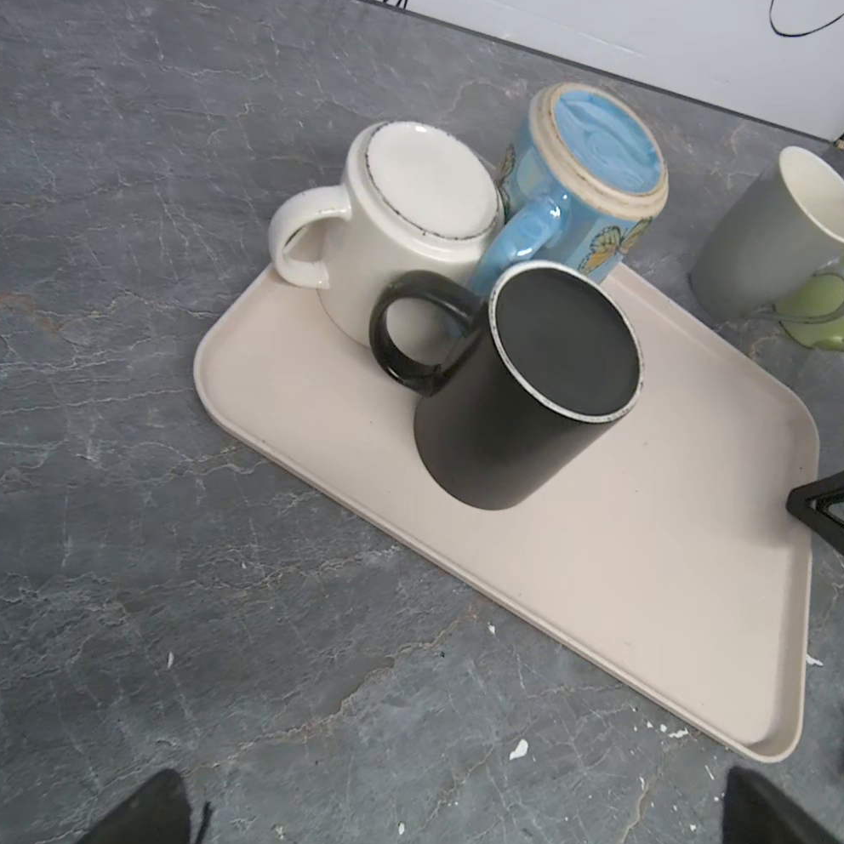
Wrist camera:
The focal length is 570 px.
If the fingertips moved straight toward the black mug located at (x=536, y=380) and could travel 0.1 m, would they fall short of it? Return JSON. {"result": true}
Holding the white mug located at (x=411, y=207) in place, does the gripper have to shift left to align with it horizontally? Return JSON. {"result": true}
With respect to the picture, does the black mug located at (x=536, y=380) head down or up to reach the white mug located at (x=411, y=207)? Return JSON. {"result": "up"}
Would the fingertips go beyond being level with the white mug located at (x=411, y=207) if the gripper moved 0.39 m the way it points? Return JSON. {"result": true}
